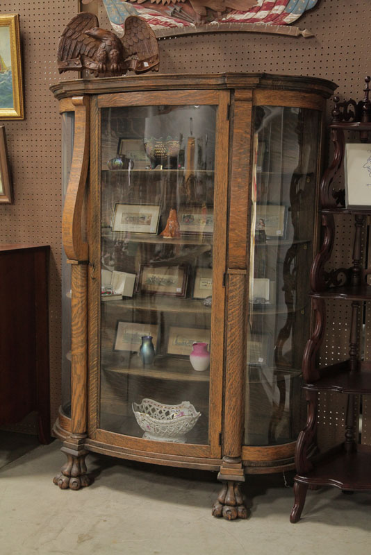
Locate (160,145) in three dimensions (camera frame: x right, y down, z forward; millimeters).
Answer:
(-117, -626, 2863)

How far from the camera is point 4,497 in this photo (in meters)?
2.99

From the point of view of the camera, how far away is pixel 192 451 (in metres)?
2.87

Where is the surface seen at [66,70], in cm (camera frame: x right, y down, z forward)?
(-61, -106, 309)

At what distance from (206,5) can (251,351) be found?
1.84m

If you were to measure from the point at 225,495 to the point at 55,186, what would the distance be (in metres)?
2.00

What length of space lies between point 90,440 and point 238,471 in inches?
30.6

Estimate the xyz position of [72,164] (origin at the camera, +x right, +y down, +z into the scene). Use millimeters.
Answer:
(-553, -553, 2967)

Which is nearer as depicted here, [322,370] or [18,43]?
[322,370]

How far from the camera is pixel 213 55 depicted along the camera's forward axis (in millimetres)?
3254

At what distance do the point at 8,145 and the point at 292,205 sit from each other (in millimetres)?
1859

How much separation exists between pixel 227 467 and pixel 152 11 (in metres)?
2.42

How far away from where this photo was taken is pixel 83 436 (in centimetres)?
308

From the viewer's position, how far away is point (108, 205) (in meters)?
2.97

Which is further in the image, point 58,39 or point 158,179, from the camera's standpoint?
point 58,39

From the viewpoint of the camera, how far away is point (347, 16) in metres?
3.04

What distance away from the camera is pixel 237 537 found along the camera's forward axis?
2.65 m

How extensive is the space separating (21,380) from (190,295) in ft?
4.15

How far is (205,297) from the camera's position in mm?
2873

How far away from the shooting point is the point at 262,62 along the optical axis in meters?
3.19
